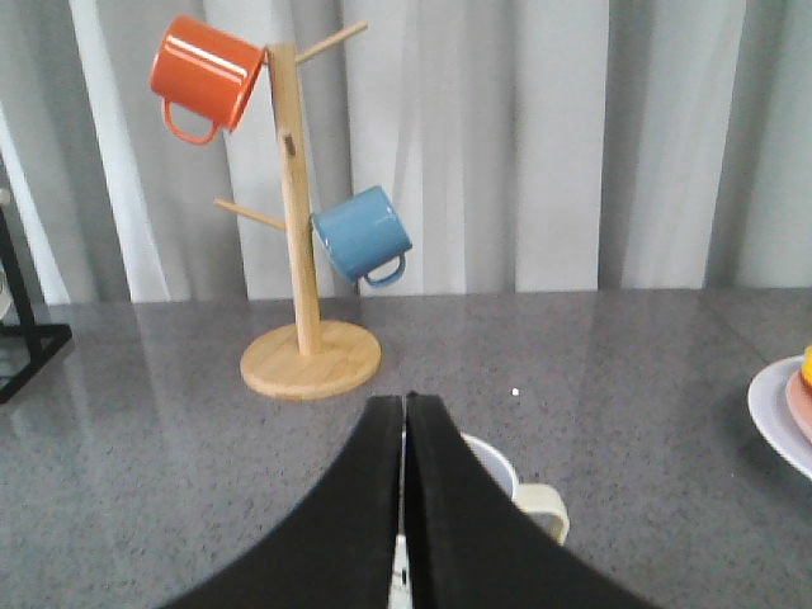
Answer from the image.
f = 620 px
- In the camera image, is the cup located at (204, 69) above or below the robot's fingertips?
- Above.
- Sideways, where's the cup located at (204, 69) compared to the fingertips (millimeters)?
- Left: 149mm.
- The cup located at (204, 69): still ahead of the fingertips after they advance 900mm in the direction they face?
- No.
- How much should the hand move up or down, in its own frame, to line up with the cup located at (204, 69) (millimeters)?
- Up: 61mm.
